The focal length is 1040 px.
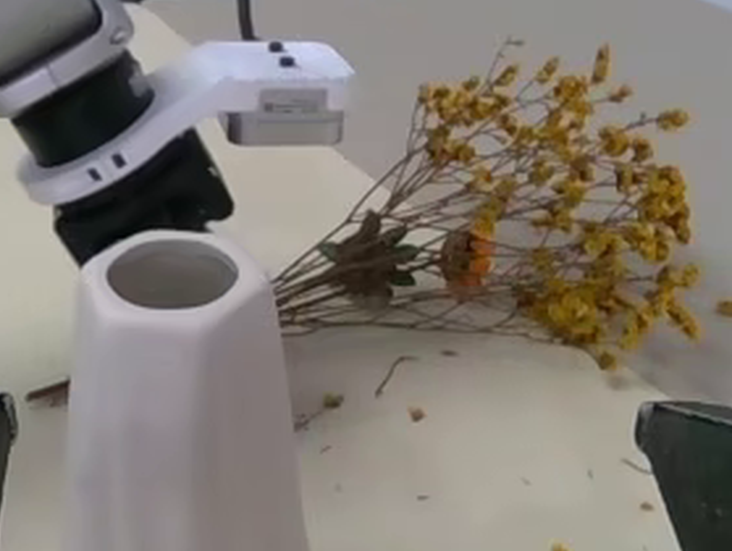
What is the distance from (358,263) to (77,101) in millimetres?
157

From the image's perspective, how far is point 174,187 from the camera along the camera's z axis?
36.5 centimetres

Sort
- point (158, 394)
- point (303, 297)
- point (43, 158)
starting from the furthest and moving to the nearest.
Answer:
point (303, 297), point (43, 158), point (158, 394)

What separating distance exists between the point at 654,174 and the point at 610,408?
0.093 meters

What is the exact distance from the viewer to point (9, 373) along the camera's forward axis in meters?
0.407

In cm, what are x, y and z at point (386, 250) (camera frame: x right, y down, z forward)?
(0.8, -1.1, 46.0)

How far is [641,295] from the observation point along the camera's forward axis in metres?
0.465

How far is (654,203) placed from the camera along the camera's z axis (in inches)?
15.89

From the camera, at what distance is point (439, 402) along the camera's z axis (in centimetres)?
41.8

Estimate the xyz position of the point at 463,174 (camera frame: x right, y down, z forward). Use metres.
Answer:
(0.049, -0.052, 0.553)

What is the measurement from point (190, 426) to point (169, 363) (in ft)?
0.053

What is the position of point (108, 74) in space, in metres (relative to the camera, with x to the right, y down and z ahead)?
(-0.086, -0.067, 0.340)

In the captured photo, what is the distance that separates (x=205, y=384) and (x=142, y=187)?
0.150 m

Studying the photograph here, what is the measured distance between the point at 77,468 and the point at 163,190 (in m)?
0.145

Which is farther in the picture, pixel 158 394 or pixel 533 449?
pixel 533 449

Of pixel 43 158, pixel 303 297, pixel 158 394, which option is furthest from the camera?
pixel 303 297

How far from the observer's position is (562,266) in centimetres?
47.0

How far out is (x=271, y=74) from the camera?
35.1 centimetres

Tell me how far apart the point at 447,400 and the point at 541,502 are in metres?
0.061

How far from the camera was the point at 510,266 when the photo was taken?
0.483 m

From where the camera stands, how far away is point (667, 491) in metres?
0.105

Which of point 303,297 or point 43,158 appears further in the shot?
point 303,297
